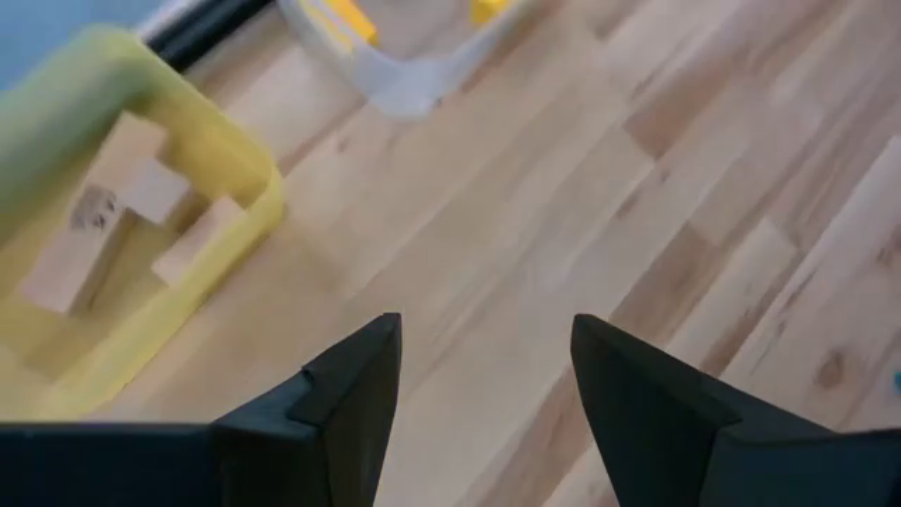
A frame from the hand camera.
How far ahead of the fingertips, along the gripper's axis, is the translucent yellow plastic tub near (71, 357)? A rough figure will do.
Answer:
Moving straight along its axis, the tool tip reaches the level of the translucent yellow plastic tub near (71, 357) after 0.13 m.
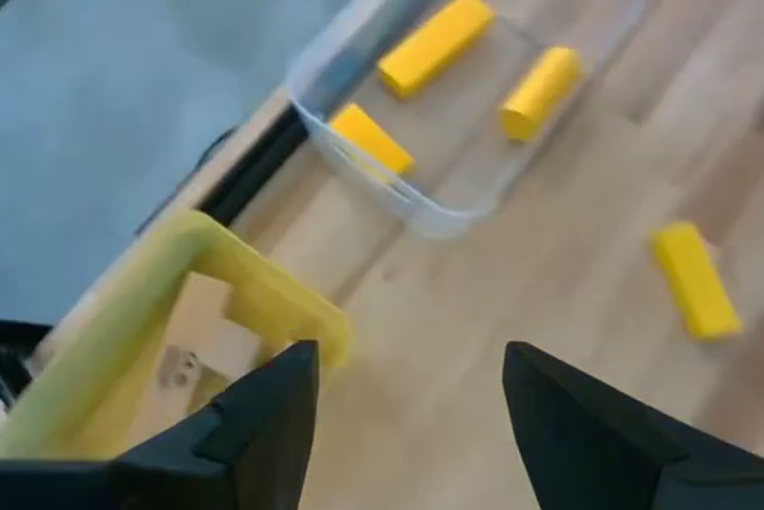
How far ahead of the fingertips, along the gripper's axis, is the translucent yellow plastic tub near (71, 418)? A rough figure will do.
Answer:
Moving straight along its axis, the tool tip reaches the level of the translucent yellow plastic tub near (71, 418) after 0.16 m.
